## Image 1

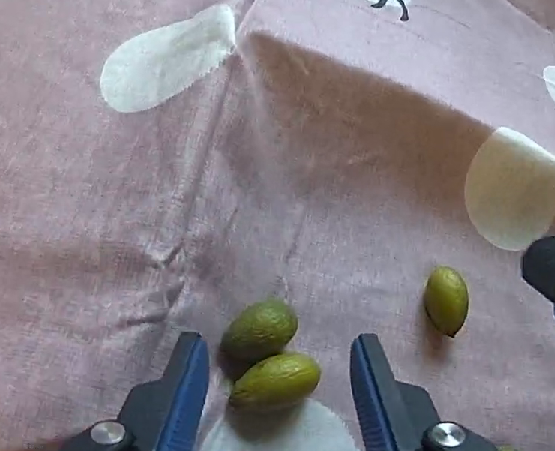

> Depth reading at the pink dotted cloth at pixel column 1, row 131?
Approx. 16.1 centimetres.
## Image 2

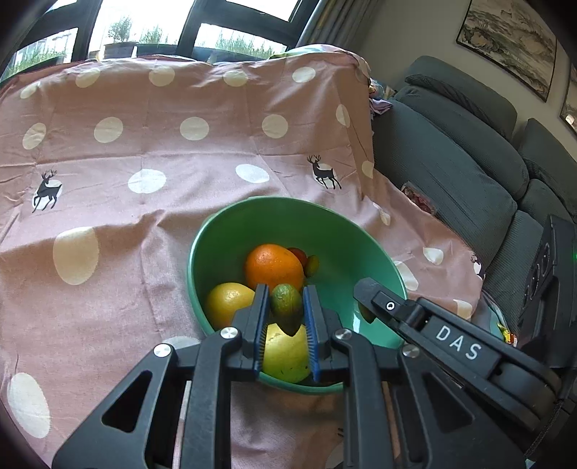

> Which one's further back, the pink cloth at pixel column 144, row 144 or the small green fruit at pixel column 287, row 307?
The pink cloth.
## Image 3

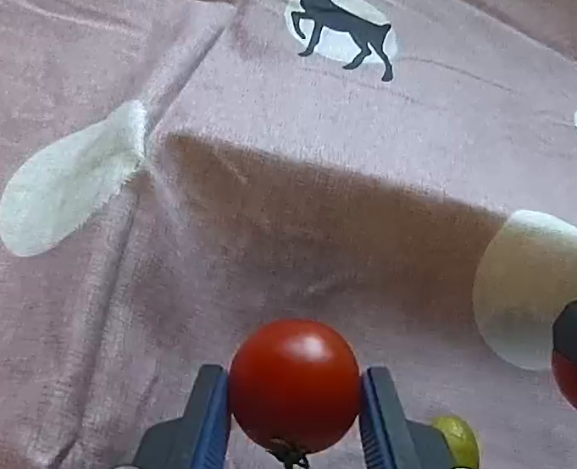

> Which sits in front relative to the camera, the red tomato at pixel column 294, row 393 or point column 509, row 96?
The red tomato at pixel column 294, row 393.
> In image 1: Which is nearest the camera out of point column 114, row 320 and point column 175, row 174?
Point column 114, row 320.
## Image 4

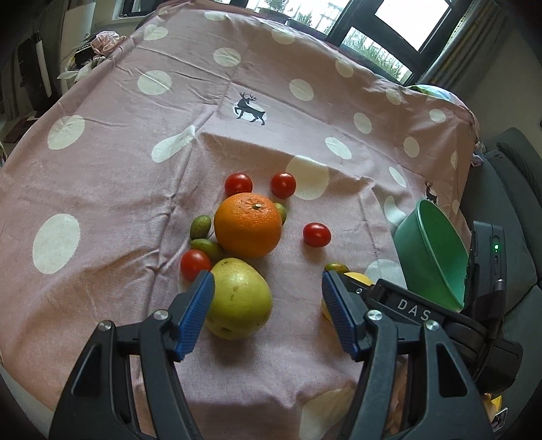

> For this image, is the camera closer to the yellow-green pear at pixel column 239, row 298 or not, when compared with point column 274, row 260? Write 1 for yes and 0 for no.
1
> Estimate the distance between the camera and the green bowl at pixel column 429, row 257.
Approx. 19.2 centimetres.
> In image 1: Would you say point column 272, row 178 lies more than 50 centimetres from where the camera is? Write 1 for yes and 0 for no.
0
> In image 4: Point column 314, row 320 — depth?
Approx. 18.2 centimetres.
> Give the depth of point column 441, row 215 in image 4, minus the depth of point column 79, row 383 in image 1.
18.1 centimetres.
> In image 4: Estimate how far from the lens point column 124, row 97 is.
Approx. 22.9 centimetres.
